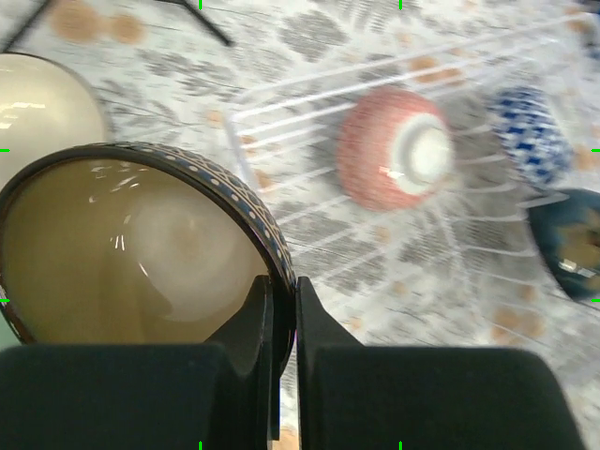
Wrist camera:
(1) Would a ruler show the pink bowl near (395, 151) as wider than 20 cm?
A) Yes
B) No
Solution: B
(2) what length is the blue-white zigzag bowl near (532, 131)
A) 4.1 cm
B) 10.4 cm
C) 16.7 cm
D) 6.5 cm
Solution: B
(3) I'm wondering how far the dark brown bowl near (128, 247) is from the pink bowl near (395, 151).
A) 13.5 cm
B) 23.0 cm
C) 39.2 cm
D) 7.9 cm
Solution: B
